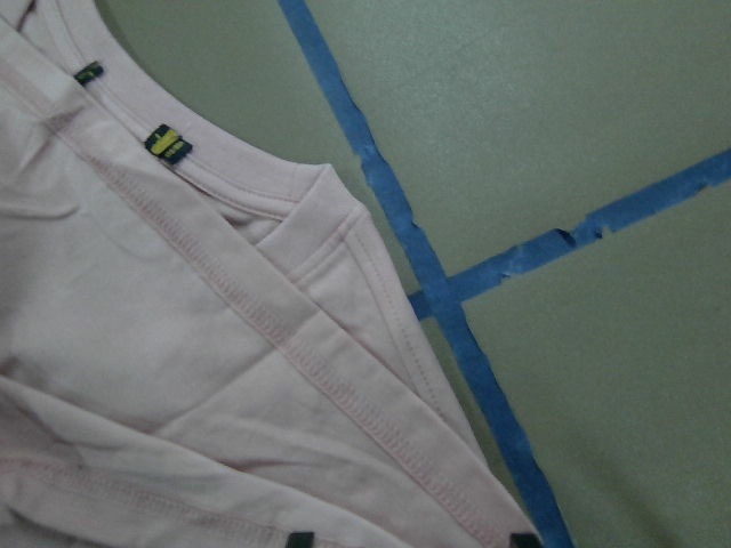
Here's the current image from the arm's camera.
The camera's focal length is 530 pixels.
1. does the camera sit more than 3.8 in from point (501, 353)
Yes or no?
yes
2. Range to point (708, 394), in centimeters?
16.5 cm
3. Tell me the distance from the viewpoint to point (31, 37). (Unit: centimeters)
22.6 cm
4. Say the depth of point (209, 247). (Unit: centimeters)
19.5 cm
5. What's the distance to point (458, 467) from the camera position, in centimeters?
16.8 cm
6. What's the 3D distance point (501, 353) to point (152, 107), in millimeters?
165 mm
